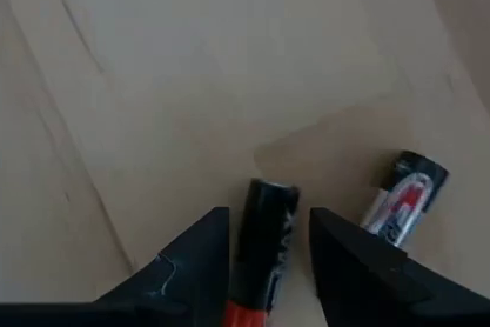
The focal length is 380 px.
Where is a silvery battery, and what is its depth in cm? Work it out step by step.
Position in the image: (417, 177)
Endpoints: (382, 185), (425, 210)
Span in the image = √((425 − 382)² + (210 − 185)²) = 50 px
True span ≈ 1.3 cm
Depth = focal length × true span / span in the image = 380 × 1.3 / 50 = 9.9 cm
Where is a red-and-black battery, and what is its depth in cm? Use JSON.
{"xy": [270, 206], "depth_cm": 10.2}
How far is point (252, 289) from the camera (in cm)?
10.2
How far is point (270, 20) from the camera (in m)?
0.109
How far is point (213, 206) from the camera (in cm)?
11.2
